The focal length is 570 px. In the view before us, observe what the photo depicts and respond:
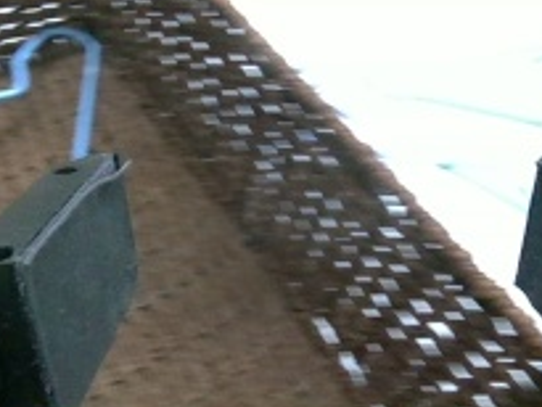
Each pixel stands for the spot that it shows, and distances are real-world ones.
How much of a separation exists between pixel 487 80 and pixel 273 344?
28.9 cm

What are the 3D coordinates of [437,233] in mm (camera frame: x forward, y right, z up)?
(185, 54, -10)

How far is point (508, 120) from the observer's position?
1.372ft

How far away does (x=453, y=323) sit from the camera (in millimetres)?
192

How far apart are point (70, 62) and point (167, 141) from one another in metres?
0.083

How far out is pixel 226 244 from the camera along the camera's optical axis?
0.302 m

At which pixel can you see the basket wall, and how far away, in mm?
(358, 273), 229 mm

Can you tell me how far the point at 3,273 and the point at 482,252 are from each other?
31.2 centimetres

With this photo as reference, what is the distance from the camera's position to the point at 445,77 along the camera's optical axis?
43.4 cm

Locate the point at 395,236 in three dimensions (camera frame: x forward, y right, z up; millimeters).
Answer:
(200, 44, -12)

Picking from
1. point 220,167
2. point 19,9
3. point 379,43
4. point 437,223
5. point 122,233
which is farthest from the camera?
point 379,43

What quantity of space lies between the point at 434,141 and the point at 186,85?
0.183 meters

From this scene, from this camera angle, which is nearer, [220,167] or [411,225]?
[411,225]

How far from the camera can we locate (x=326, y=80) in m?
0.406

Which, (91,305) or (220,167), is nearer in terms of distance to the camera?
(91,305)

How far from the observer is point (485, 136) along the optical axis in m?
0.402

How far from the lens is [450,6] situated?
49.8 cm

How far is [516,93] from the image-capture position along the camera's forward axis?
1.446 ft
